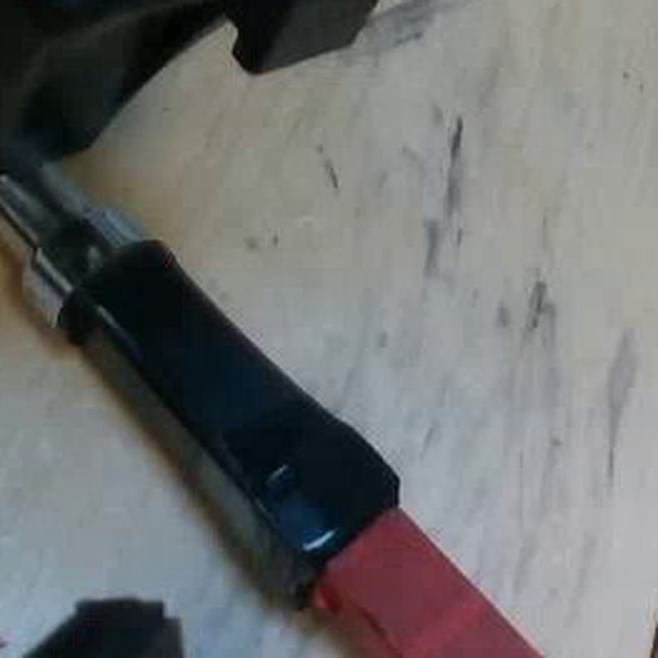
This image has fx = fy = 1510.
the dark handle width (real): 2.6 cm.
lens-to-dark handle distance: 27.6 cm.
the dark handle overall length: 7.1 cm.
